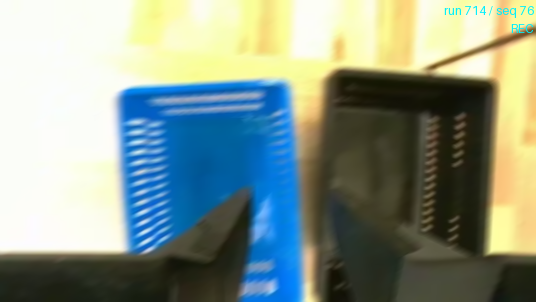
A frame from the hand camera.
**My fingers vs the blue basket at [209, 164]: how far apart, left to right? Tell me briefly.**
For the blue basket at [209, 164]: 6.3 cm to the left.

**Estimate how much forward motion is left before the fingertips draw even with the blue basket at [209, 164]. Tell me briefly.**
Approx. 12.2 cm.

